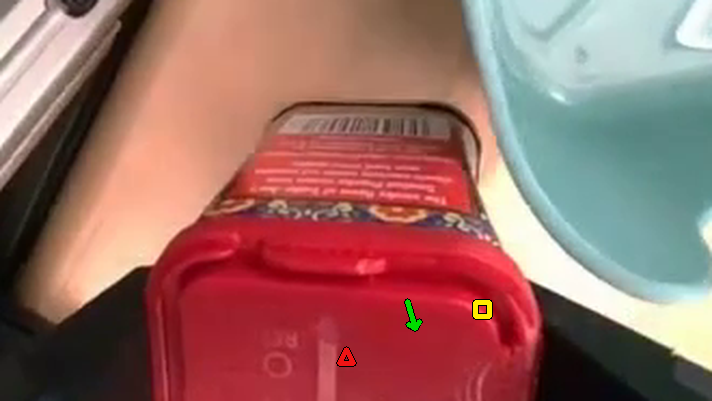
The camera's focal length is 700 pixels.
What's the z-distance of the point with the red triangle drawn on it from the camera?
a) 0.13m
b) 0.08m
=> b) 0.08m
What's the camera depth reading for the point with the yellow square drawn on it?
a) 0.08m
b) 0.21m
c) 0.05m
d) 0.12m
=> a) 0.08m
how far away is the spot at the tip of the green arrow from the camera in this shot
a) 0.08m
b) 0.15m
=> a) 0.08m
